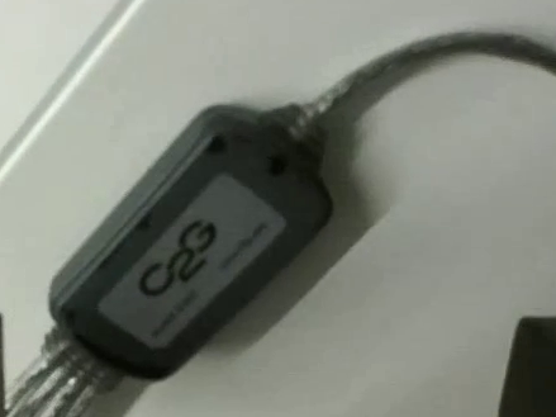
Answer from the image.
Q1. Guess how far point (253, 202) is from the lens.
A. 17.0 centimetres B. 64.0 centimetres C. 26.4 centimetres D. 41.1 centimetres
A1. A

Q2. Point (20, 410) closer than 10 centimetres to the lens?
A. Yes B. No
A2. B

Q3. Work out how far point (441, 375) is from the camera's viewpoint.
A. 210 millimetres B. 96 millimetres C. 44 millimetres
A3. A

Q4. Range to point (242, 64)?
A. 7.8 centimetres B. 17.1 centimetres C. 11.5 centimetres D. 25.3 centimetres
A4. B

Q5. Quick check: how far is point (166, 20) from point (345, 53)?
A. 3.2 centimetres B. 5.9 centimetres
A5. A

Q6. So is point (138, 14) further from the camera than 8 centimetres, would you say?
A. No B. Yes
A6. B

